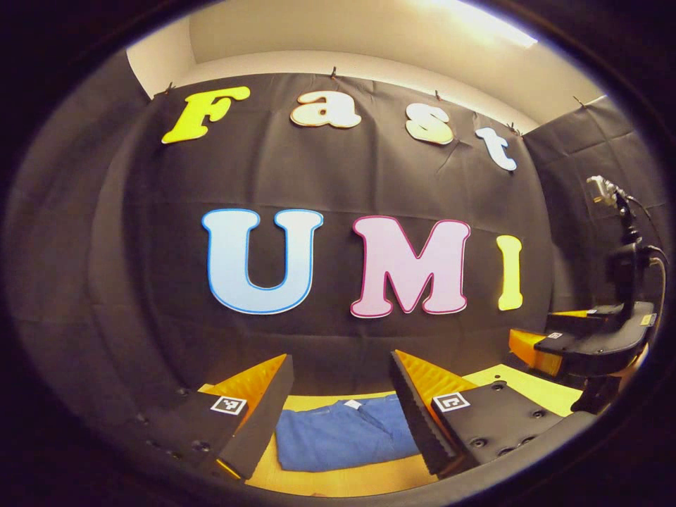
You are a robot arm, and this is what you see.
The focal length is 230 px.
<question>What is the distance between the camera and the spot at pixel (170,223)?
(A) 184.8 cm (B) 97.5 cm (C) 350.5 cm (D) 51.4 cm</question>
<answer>D</answer>
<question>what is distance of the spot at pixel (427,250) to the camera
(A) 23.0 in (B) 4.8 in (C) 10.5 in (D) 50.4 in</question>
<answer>A</answer>
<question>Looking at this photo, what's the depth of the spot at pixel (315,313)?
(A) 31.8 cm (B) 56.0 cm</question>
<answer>B</answer>
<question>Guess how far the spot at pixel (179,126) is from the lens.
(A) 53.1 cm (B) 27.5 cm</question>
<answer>A</answer>
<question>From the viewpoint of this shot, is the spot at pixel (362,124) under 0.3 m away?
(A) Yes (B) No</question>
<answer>B</answer>
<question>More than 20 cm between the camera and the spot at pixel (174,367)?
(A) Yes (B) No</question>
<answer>A</answer>
